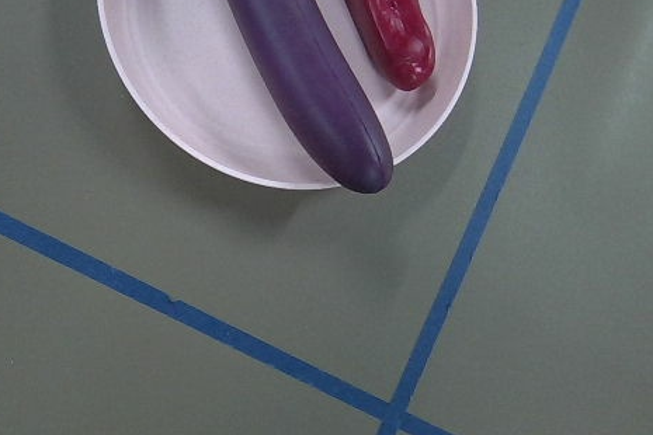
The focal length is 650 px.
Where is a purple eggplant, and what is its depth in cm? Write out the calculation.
Location: (318, 94)
Endpoints: (254, 59), (326, 24)
Size in pixels = √((326 − 254)² + (59 − 24)²) = 80 px
Physical size ≈ 3.7 cm
Depth = focal length × physical size / size in pixels = 650 × 3.7 / 80 = 30.1 cm
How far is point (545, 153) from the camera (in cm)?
37.8
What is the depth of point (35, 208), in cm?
32.8
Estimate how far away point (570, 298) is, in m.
0.37
